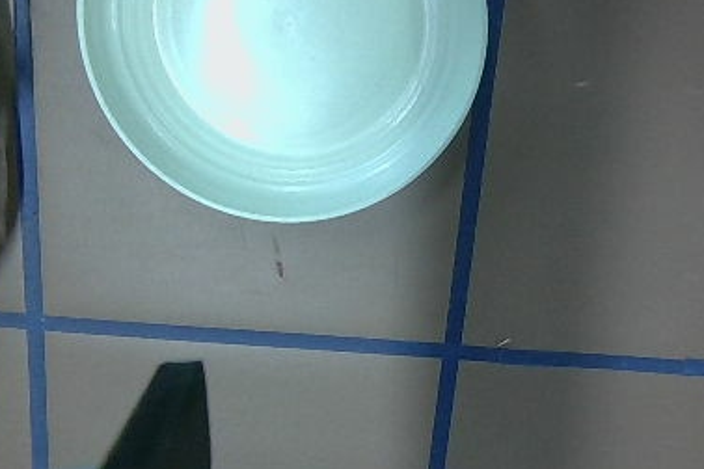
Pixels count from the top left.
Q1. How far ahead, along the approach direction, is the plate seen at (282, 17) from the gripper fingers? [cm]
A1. 29.7

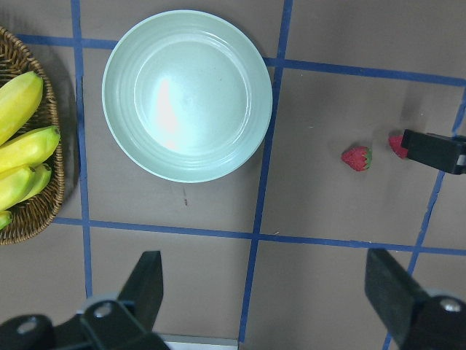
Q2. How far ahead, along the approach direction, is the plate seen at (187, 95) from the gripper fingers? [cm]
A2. 27.6

